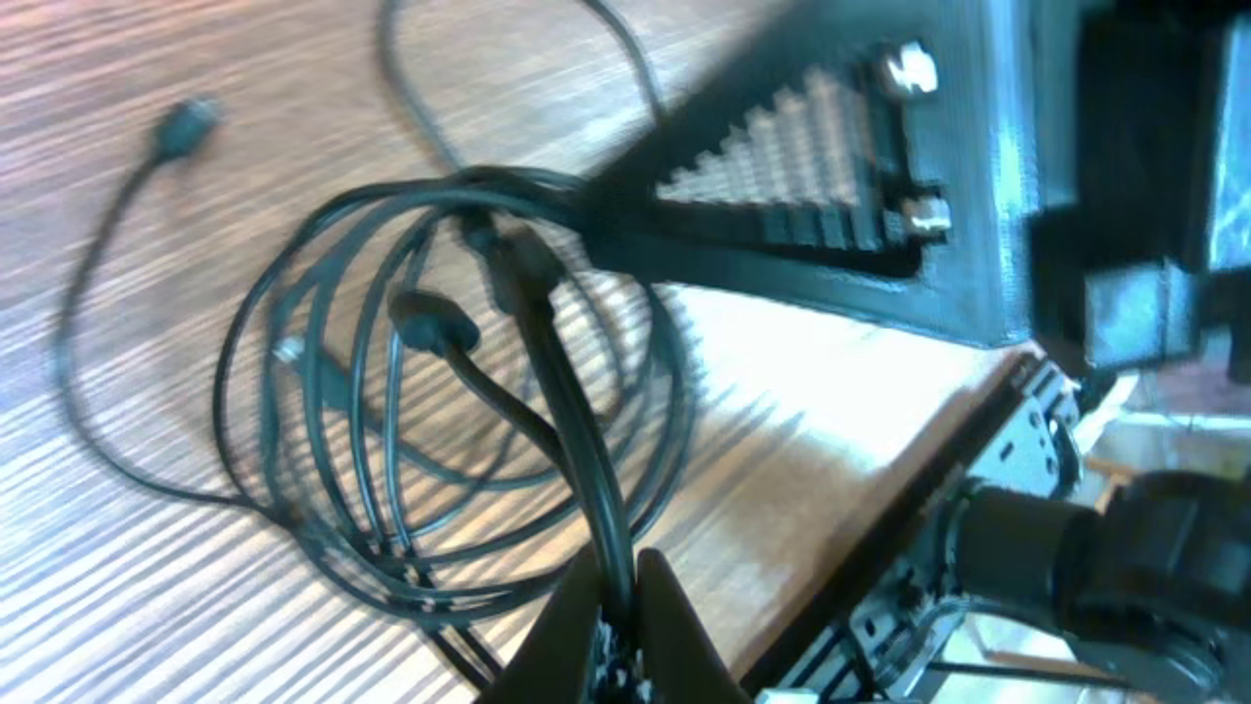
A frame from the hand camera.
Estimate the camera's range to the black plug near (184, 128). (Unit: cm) ~19.7cm
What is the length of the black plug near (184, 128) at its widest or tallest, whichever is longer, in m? ~0.025m
